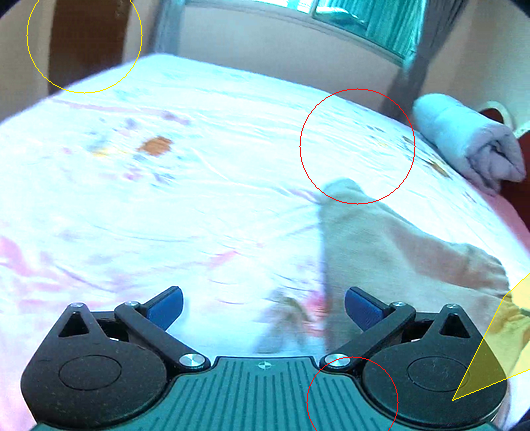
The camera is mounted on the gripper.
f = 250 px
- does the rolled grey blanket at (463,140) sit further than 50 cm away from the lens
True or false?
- true
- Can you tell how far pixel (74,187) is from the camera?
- about 22.2 cm
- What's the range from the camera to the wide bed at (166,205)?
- about 23.9 cm
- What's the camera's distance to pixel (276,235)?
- about 24.5 cm
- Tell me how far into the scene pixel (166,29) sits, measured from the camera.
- about 105.2 cm
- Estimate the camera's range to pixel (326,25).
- about 118.6 cm
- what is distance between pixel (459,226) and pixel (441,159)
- about 67.7 cm
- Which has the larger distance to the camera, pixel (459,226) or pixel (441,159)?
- pixel (441,159)
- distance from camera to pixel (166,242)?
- about 20.4 cm
